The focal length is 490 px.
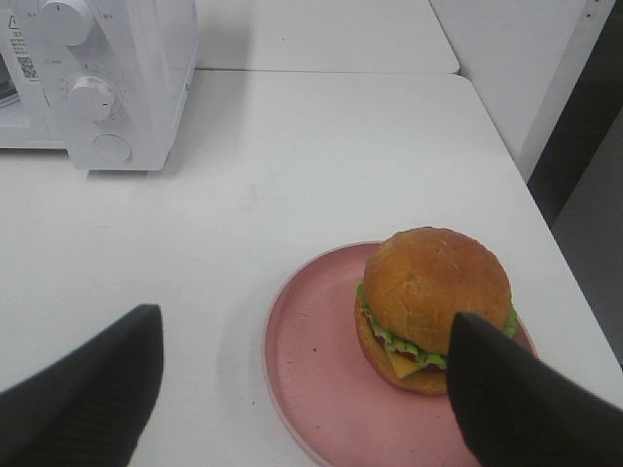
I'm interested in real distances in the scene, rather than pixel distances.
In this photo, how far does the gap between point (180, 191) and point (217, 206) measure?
47 mm

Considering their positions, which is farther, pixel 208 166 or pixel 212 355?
pixel 208 166

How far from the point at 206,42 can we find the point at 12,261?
431 mm

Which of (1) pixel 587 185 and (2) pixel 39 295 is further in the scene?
(1) pixel 587 185

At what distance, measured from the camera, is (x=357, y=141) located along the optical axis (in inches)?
22.97

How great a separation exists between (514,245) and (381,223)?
130mm

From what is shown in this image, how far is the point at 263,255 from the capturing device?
457 mm

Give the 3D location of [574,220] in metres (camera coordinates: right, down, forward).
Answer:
(0.624, 0.014, 1.164)

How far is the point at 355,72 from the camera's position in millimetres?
693

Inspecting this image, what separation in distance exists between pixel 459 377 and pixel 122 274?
0.384 m

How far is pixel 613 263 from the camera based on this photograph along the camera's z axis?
41.13 inches

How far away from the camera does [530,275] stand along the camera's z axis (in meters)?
0.453

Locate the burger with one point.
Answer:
(435, 307)

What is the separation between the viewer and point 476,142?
1.939 ft

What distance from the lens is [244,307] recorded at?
41.8 centimetres

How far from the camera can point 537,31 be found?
52.6 cm

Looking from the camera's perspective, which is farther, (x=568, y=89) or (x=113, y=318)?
(x=568, y=89)

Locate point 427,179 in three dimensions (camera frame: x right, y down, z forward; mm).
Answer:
(129, -39, 540)
